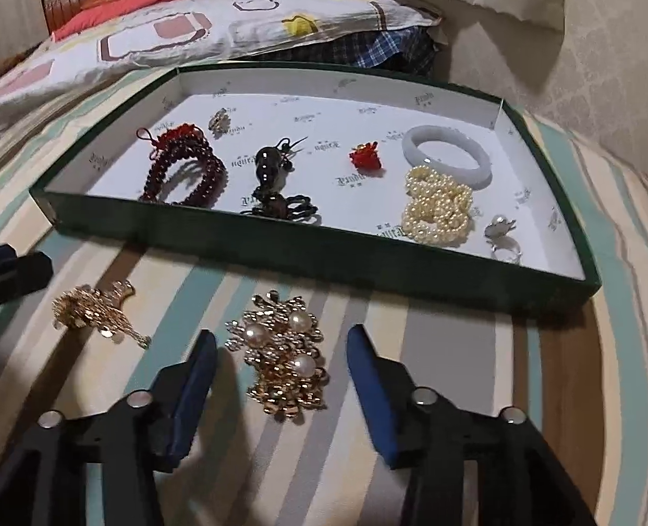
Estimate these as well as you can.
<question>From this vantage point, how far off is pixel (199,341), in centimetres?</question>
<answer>Depth: 10.2 cm.</answer>
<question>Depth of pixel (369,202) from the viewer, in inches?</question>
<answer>7.2 in, roughly.</answer>
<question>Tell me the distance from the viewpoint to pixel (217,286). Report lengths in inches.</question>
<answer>The depth is 5.6 in.</answer>
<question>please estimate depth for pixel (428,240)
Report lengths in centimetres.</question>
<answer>I'd estimate 16.2 cm.</answer>
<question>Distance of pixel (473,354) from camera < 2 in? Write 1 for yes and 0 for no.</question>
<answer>0</answer>
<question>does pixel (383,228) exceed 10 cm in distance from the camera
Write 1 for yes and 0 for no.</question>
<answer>1</answer>
